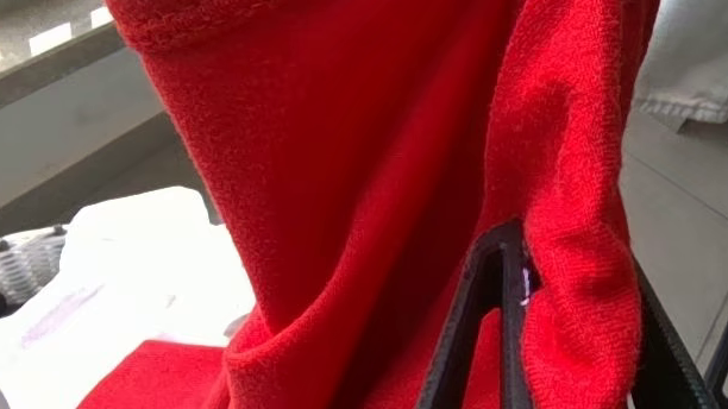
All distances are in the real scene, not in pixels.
[request] how far the spot at pixel 123,151 from the spot at pixel 650,134
Tell me briefly.
[reply] Just about 961 millimetres.
[request] How far is the spot at pixel 62,322 located from the spot at pixel 596,274? Tell me briefly.
[reply] About 593 millimetres.
[request] closer to camera: the spot at pixel 133,133 or the spot at pixel 54,332? Tell me briefly.
[reply] I'd say the spot at pixel 54,332.
[request] The spot at pixel 704,245 vs the spot at pixel 123,151: is the first one nearer the camera? (Y/N)
[reply] N
